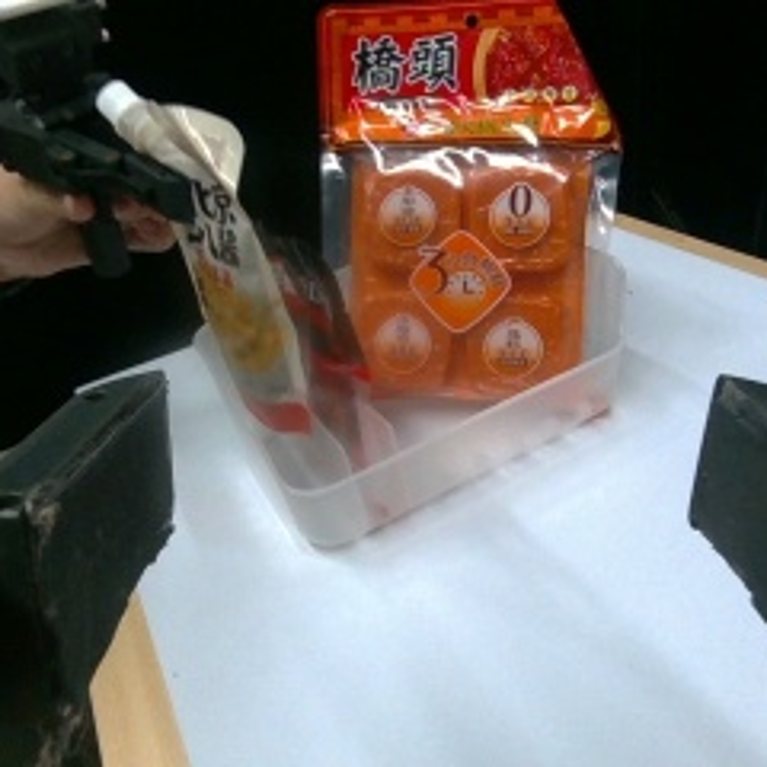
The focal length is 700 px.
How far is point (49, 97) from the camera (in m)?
0.352
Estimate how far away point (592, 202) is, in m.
0.413
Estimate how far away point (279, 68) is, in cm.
118.5
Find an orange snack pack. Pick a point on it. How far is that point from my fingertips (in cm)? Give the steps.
Where the fingertips would meet: pixel (417, 423), depth ~ 11.2 cm
Orange snack pack: pixel (471, 151), depth ~ 42.0 cm
Ahead = object depth - fingertip depth = 42.0 - 11.2 = 30.8 cm
Right of the fingertips ~ 5.7 cm
Down from the fingertips ~ -14.6 cm
Total distance = sqrt(ahead**2 + right**2 + down**2) = sqrt(30.8**2 + 5.7**2 + (-14.6)**2) = 34.6 cm
